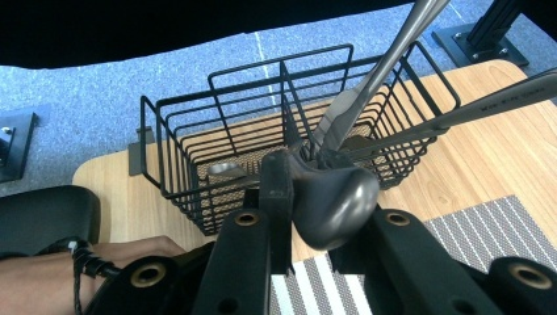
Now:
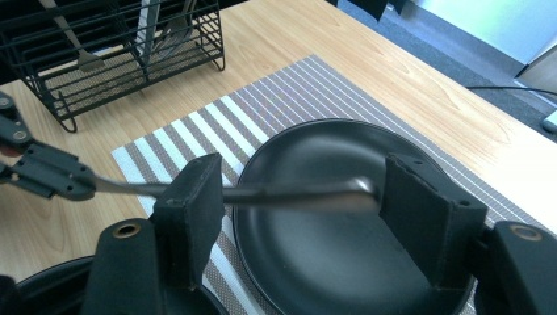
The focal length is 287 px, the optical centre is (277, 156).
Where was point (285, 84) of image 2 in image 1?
[466, 240]
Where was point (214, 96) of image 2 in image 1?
hidden
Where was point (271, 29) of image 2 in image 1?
[458, 133]
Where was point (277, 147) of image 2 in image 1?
out of view
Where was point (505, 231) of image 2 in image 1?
on the gripper
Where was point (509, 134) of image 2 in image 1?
out of view
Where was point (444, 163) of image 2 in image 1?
out of view
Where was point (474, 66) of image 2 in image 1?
out of view
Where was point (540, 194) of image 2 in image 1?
out of view
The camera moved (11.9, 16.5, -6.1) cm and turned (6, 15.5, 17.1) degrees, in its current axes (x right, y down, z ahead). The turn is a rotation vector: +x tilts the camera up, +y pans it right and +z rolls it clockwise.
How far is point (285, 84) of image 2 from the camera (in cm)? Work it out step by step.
In image 1: (466, 240)
Lens distortion: small
Without the rotation = (466, 240) rotated by (-6, -15.5, -17.1) degrees = (391, 217)
Disparity in y = 217 - 84 = 133 px
Pixels from centre = 217 - 156 = 61 px
Depth = (focal length · move down - pixels from centre · move ahead) / disparity = (287 · 16.5 - 61 · (-6.1)) / 133 = (4735.5 - (-372.1)) / 133 = 5107.6 / 133 = 38.4 cm
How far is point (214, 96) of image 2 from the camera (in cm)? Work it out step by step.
In image 1: hidden, so can't triangulate
Depth ≈ 36.4 cm
